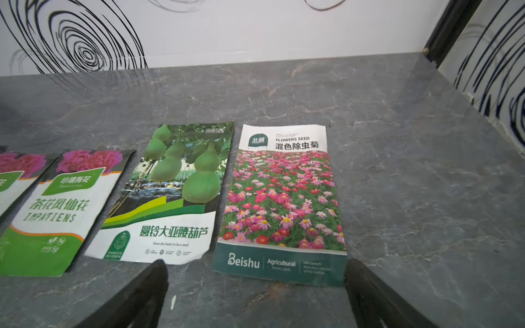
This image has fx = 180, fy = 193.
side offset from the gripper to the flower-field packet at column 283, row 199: right: 2.7 cm
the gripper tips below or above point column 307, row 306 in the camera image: above
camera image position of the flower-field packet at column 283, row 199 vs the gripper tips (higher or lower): higher
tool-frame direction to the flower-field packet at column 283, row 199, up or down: down
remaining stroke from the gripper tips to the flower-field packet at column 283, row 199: 9.3 cm
